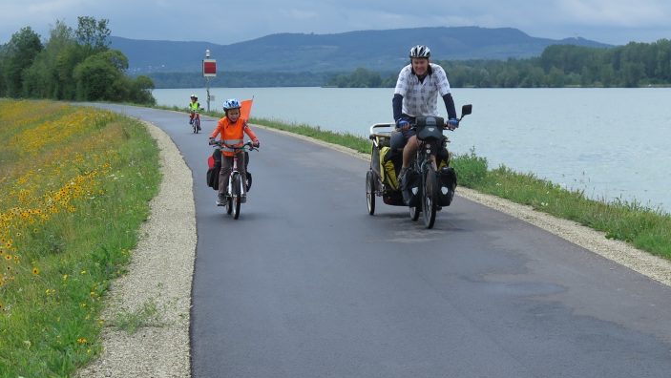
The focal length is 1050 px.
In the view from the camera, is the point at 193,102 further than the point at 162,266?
Yes

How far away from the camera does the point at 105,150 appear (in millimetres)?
29119

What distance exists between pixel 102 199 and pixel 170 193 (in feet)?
6.83

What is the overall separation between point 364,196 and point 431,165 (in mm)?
4360

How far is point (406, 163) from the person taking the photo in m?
13.8

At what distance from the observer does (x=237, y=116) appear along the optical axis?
50.4 feet

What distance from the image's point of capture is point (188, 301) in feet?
29.7

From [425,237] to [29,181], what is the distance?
16199mm

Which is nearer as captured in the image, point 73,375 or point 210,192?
point 73,375

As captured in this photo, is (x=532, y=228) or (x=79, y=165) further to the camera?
(x=79, y=165)

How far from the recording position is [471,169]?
19547 millimetres

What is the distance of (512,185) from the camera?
18.7 meters

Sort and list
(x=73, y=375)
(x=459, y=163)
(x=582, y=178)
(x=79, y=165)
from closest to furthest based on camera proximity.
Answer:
(x=73, y=375) < (x=459, y=163) < (x=79, y=165) < (x=582, y=178)

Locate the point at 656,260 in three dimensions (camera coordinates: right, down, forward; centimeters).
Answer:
(331, 73, 1096)

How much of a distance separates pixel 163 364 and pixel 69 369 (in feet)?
2.03

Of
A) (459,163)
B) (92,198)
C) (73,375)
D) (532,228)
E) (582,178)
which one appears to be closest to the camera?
(73,375)

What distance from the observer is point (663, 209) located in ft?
63.8

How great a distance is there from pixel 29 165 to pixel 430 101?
2155 centimetres

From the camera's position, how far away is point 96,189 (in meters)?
17.9

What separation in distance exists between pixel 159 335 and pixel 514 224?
23.0 ft

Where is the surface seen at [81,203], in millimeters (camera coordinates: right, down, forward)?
(-3883, 225, 16001)

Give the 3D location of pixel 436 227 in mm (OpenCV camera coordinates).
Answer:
(1305, 499, 13623)

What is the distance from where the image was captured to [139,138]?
32.8 meters
